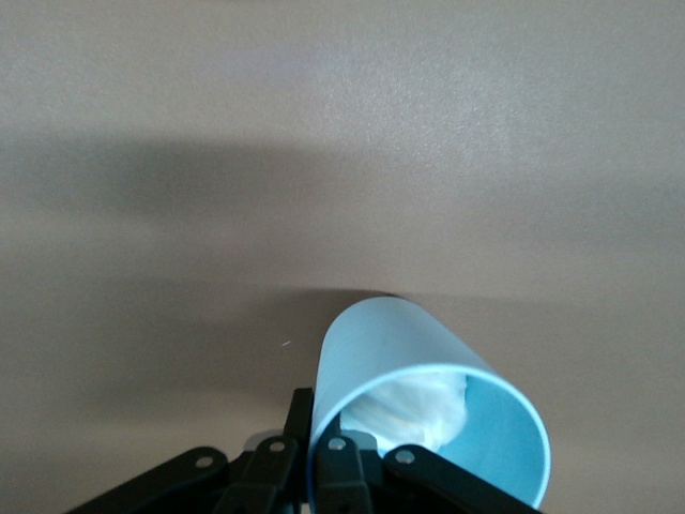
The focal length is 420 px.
Operator: What's the straight distance from the blue cup seen at [428, 411] over to the point at [177, 206], in mm?
Robot: Around 139 millimeters
Operator: I want to know how far the blue cup seen at [428, 411] is from the camera. I need it in mm.
Robot: Around 173 millimeters
Operator: Give the depth of the point at [401, 381] relative to the camera. I need it in mm.
Robot: Around 177 millimeters
Operator: dist the point at [269, 200] to the point at [401, 381], in mm?
Robot: Around 97 millimeters
Operator: depth of the point at [613, 240]
I need it in mm.
Robot: Around 194 millimeters
